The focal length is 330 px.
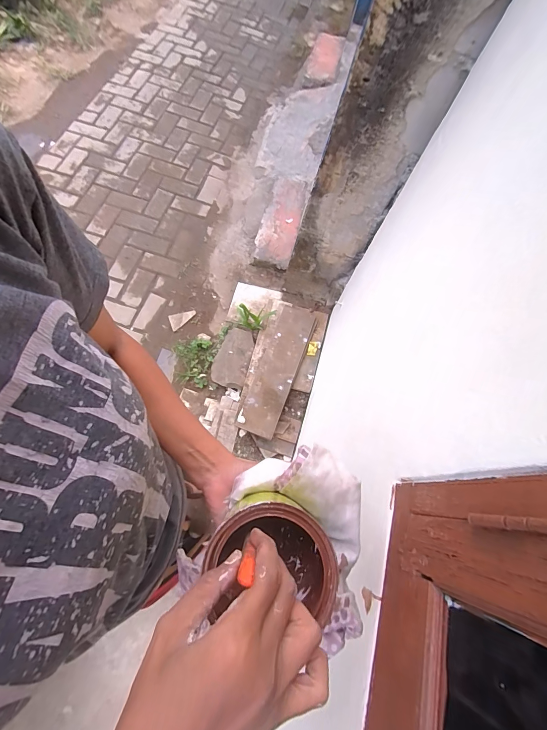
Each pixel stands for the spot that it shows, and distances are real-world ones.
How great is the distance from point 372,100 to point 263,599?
1027 mm

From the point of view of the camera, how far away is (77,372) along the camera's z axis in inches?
7.95

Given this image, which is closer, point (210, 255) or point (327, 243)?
point (327, 243)

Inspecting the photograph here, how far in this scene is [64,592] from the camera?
190 mm

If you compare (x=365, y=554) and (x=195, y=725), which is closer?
(x=195, y=725)

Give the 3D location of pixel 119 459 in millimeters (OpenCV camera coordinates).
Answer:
(-104, 64, 223)

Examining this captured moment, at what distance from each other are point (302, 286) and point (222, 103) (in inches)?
66.34

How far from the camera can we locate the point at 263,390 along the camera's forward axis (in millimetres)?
1372

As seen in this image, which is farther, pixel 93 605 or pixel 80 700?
pixel 80 700

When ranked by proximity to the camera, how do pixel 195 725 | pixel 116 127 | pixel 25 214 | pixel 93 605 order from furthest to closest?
pixel 116 127
pixel 93 605
pixel 25 214
pixel 195 725

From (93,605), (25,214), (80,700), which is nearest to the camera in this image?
(25,214)

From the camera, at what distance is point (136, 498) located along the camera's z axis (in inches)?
9.41

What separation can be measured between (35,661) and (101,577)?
1.82 inches

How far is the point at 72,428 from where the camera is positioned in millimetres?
199

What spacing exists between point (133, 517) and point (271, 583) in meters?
0.110

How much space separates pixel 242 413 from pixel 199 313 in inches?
22.93

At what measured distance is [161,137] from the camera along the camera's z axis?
204.7 cm

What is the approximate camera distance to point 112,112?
2.046m

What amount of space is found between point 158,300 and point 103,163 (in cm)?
96.7

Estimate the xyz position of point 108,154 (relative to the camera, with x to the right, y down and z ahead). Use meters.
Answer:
(-0.968, -1.236, 1.934)

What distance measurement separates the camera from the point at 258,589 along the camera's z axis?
19.5cm

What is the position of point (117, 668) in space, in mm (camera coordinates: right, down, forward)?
(-501, 976, 1059)

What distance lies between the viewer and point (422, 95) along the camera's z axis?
77.6cm
